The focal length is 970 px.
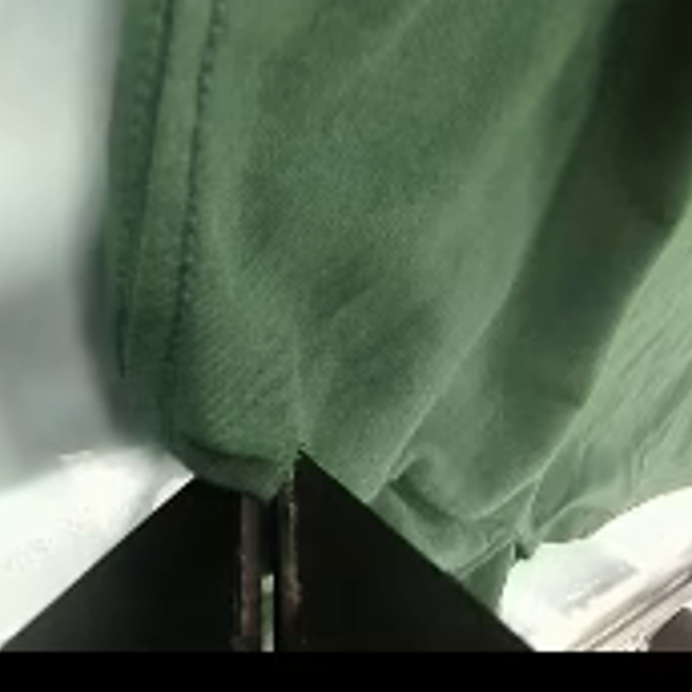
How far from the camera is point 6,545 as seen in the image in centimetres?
14.5

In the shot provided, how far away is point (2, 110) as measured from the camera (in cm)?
10.2

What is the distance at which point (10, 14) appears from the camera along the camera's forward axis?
3.79 inches

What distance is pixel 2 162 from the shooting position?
0.105m

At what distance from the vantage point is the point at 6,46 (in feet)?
0.321

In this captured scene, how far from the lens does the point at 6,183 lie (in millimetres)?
107
